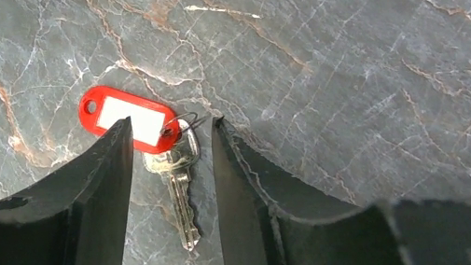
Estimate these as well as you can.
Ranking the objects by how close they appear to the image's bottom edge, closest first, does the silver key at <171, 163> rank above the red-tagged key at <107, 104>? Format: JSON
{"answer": "yes"}

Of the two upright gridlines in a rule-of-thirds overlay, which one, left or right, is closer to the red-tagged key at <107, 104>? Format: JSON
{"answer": "left"}

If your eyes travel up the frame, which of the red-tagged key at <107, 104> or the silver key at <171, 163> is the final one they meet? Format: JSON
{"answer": "the red-tagged key"}

